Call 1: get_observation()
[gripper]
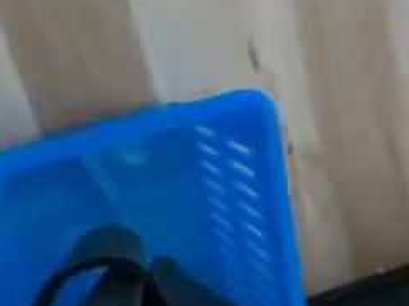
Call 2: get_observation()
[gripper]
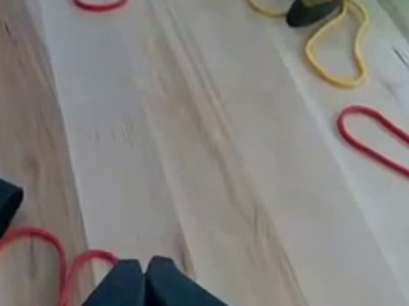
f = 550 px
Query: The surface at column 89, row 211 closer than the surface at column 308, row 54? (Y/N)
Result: Y
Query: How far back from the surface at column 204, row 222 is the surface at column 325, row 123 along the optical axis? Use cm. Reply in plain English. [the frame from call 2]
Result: Relative to the camera, the surface at column 325, row 123 is deeper than the surface at column 204, row 222 by 5.8 centimeters.
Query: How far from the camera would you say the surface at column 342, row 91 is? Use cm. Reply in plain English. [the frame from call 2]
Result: In camera coordinates, the surface at column 342, row 91 has a depth of 33.2 centimeters.
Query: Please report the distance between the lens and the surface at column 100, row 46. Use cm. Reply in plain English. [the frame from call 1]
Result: Relative to the camera, the surface at column 100, row 46 sits at a depth of 18.9 centimeters.
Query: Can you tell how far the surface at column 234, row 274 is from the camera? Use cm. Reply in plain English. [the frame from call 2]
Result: Seen from the camera, the surface at column 234, row 274 lies at a depth of 24.1 centimeters.
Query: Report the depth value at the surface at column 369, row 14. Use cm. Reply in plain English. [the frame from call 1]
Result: The depth of the surface at column 369, row 14 is 21.2 centimeters.
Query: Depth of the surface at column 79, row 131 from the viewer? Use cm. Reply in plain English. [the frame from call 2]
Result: The distance between the lens and the surface at column 79, row 131 is 26.9 centimeters.
